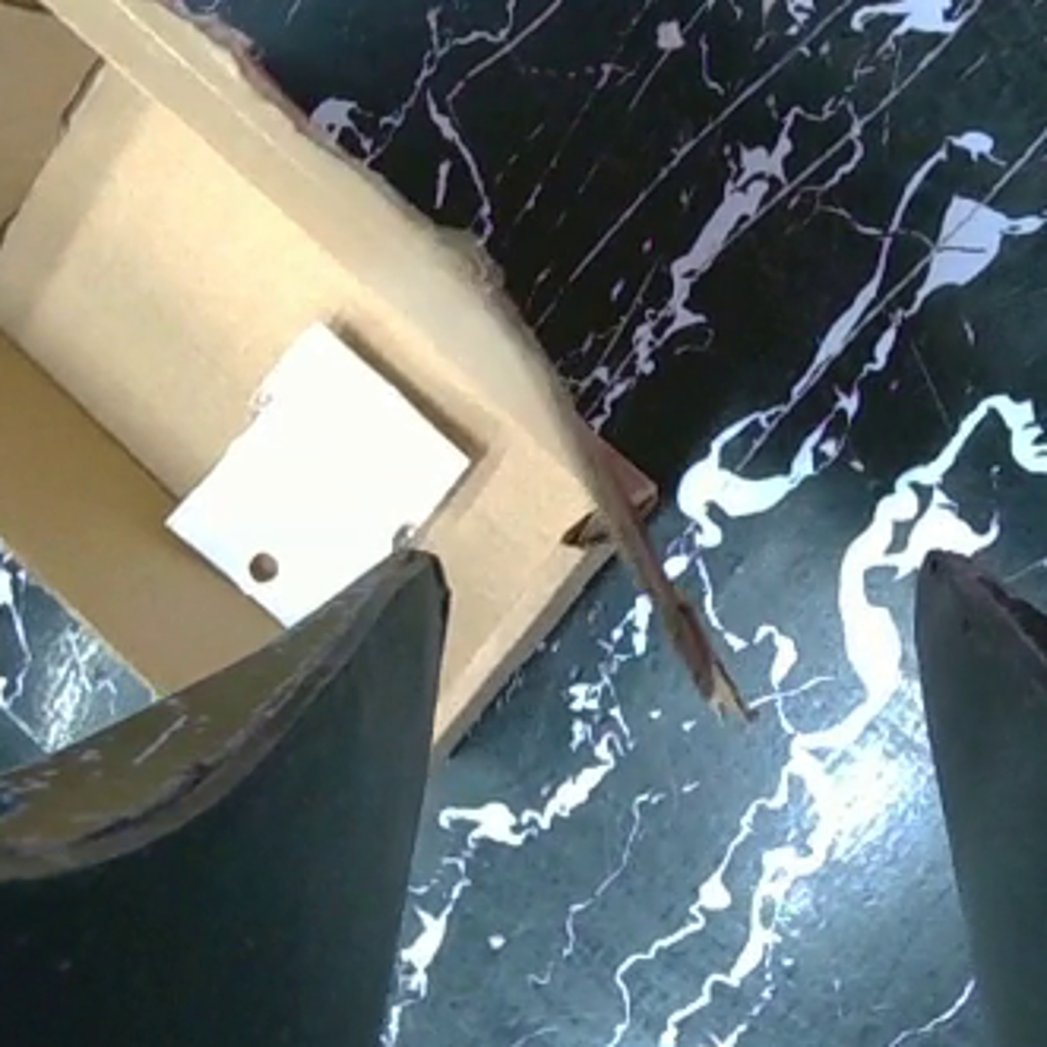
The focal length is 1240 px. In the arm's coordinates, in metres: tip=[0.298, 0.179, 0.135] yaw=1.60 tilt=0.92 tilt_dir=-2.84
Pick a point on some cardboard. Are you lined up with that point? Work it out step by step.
Cardboard: at (77, 223)
Where the gripper would land if lowered vertically: (882, 514)
Error right in the image ≈ -0.208 m
Error up in the image ≈ 0.072 m
Image right, in the arm's axes = (cos(yaw), sin(yaw)) = (cos(1.60), sin(1.60)) = (-0.029, 1.000)
Image up, in the arm's axes = (-sin(yaw), cos(yaw)) = (-1.000, -0.029)
Move = error right × image right + error up × image up = -0.208 × (-0.029, 1.000) + 0.072 × (-1.000, -0.029) = (-0.066, -0.210) m
Goal = tip + move = (0.298, 0.179) + (-0.066, -0.210) = (0.232, -0.031) m
Length of the move = √((-0.066)² + (-0.210)²) = 0.220 m
Lined up (within 0.02 m)? 0.220 ≥ 0.02, so no
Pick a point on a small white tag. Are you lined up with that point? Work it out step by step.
Small white tag: at (340, 466)
Where the gripper would land if lowered vertically: (882, 514)
Error right in the image ≈ -0.129 m
Error up in the image ≈ 0.009 m
Image right, in the arm's axes = (cos(yaw), sin(yaw)) = (cos(1.60), sin(1.60)) = (-0.029, 1.000)
Image up, in the arm's axes = (-sin(yaw), cos(yaw)) = (-1.000, -0.029)
Move = error right × image right + error up × image up = -0.129 × (-0.029, 1.000) + 0.009 × (-1.000, -0.029) = (-0.005, -0.129) m
Goal = tip + move = (0.298, 0.179) + (-0.005, -0.129) = (0.293, 0.050) m
Length of the move = √((-0.005)² + (-0.129)²) = 0.129 m
Lined up (within 0.02 m)? 0.129 ≥ 0.02, so no
